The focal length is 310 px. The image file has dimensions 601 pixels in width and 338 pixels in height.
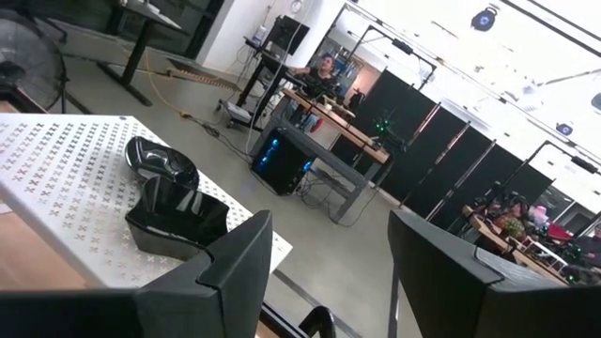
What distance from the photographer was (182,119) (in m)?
3.202

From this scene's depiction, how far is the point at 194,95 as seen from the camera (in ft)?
13.269

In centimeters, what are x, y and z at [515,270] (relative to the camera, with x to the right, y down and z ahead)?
(4.4, 2.1, 6.3)

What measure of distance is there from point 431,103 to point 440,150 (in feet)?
2.300

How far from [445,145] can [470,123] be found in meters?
0.430

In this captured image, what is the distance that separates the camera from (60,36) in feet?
9.739

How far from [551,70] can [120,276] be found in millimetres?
5053

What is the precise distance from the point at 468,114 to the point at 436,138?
0.531m

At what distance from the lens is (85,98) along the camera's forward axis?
8.043 ft

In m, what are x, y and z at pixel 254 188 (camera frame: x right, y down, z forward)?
(-0.479, 0.177, 2.869)

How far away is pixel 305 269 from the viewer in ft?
7.341

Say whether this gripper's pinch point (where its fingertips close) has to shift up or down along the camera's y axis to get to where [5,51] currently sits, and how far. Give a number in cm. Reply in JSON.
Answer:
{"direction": "up", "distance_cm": 61.5}

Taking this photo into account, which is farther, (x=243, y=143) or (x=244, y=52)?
(x=244, y=52)

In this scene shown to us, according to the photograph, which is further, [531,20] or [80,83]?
[531,20]

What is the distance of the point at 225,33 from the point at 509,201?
186.19 inches

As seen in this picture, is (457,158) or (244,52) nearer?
(457,158)

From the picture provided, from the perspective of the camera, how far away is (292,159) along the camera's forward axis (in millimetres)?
3020

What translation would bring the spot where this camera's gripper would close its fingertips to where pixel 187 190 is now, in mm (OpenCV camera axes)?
(-140, 4, 222)

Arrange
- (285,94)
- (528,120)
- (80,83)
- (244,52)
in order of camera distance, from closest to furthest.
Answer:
(80,83)
(285,94)
(528,120)
(244,52)

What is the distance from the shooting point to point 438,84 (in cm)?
435.9

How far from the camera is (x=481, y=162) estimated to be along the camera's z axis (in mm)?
4231

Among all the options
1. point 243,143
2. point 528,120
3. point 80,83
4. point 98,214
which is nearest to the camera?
point 98,214

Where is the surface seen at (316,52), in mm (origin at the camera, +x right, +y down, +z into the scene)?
(154, -1638, 4243)

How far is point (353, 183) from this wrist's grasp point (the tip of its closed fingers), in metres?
3.168

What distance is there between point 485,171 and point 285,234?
10.553 ft

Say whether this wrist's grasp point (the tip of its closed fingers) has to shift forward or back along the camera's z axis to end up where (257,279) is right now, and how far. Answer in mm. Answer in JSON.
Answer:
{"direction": "back", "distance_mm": 25}

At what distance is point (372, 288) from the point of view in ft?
8.374
